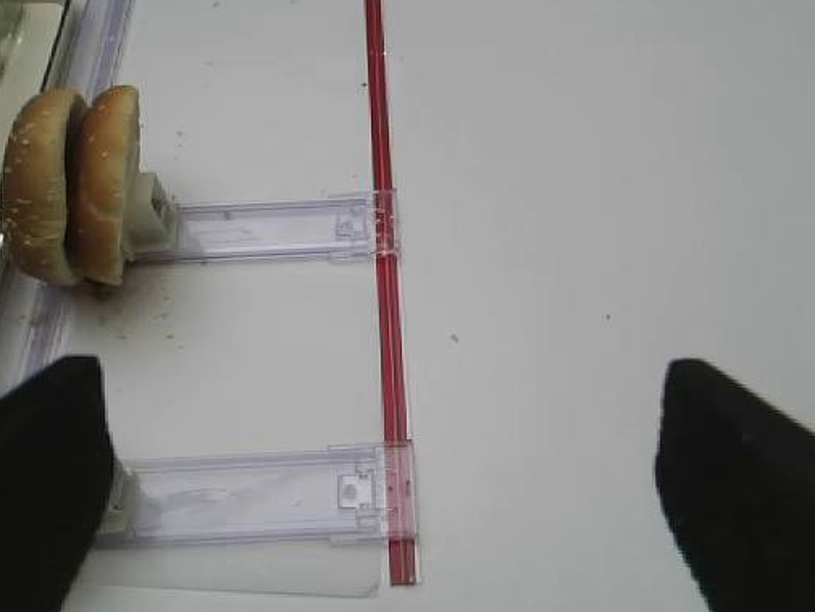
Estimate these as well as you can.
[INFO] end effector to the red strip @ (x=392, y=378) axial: 0.205 m
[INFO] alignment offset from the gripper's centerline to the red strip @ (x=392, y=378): right by 0.005 m; down by 0.134 m
